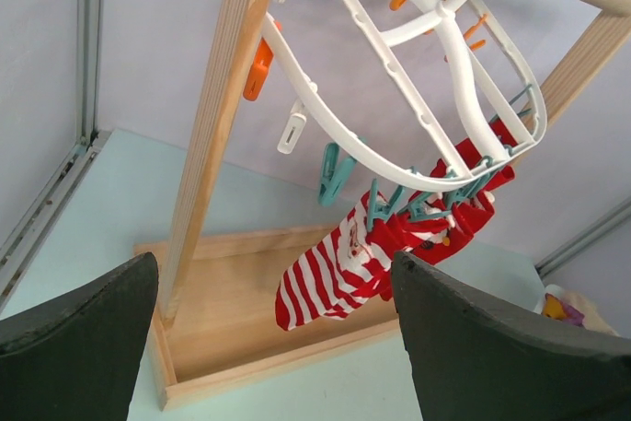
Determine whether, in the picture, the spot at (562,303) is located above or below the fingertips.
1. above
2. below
2

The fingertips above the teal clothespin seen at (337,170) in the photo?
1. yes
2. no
2

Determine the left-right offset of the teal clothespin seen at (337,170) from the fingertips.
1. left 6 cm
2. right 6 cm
2

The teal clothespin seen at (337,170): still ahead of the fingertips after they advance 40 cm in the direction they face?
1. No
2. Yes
1

